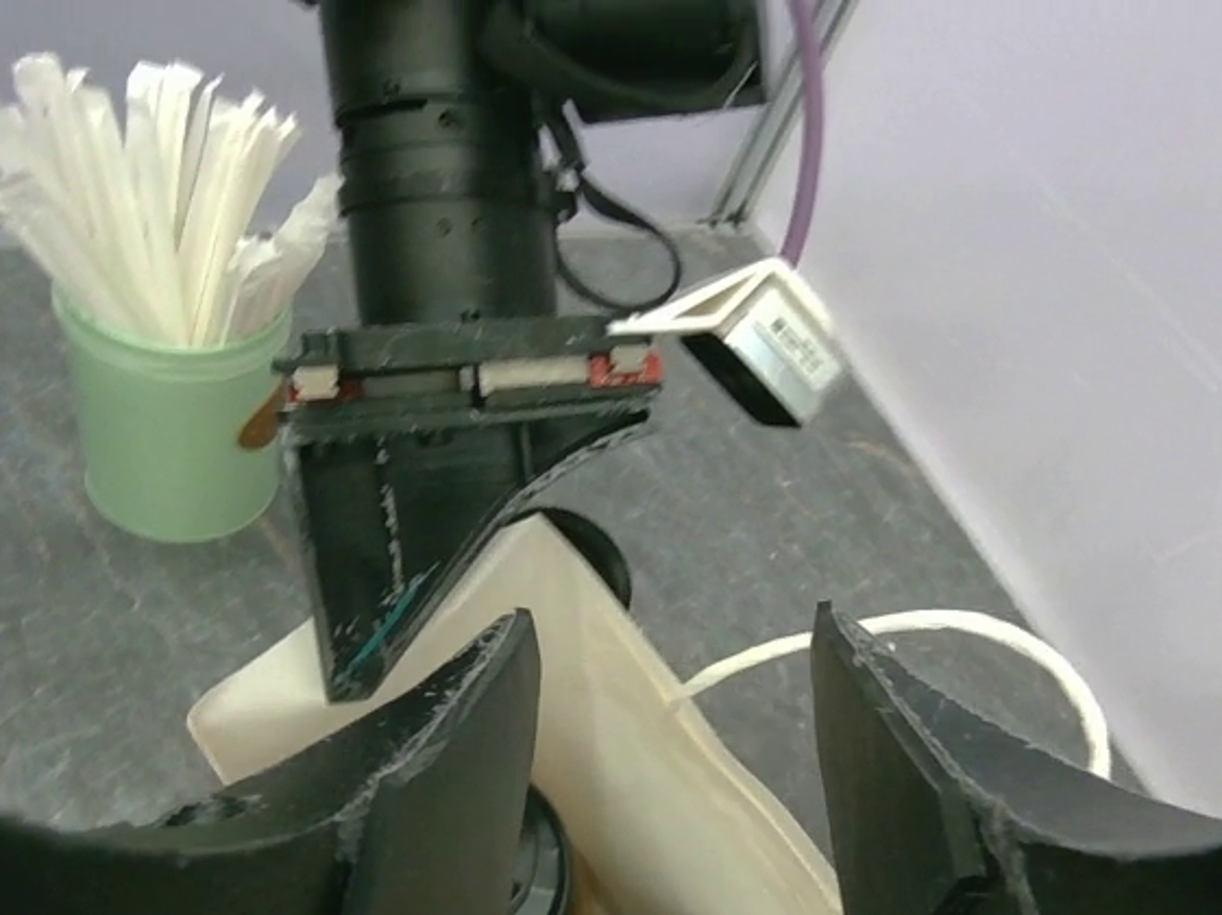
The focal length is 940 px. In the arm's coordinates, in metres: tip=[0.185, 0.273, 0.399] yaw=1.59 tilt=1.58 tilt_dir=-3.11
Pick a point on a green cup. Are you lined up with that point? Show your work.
Green cup: pixel (166, 401)
Where the gripper would land, going straight down: below the image
Gap right in the image: about -0.170 m
Gap up in the image: about 0.263 m
Image right, in the arm's axes = (cos(yaw), sin(yaw)) = (cos(1.59), sin(1.59)) = (-0.019, 1.000)
Image up, in the arm's axes = (-sin(yaw), cos(yaw)) = (-1.000, -0.019)
Move = gap right * image right + gap up * image up = -0.170 * (-0.019, 1.000) + 0.263 * (-1.000, -0.019) = (-0.260, -0.175) m
Goal = tip + move = (0.185, 0.273) + (-0.260, -0.175) = (-0.075, 0.098) m
Distance to move = sqrt((-0.260)^2 + (-0.175)^2) = 0.313 m
Lined up (within 0.02 m)? 0.313 >= 0.02, so no
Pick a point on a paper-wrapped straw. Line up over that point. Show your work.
Paper-wrapped straw: pixel (120, 197)
Where the gripper would land, going straight down: below the image
Gap right in the image: about -0.209 m
Gap up in the image: about 0.324 m
Image right, in the arm's axes = (cos(yaw), sin(yaw)) = (cos(1.59), sin(1.59)) = (-0.019, 1.000)
Image up, in the arm's axes = (-sin(yaw), cos(yaw)) = (-1.000, -0.019)
Move = gap right * image right + gap up * image up = -0.209 * (-0.019, 1.000) + 0.324 * (-1.000, -0.019) = (-0.320, -0.215) m
Goal = tip + move = (0.185, 0.273) + (-0.320, -0.215) = (-0.135, 0.058) m
Distance to move = sqrt((-0.320)^2 + (-0.215)^2) = 0.386 m
Lined up to begin with (within 0.02 m)? 0.386 >= 0.02, so no
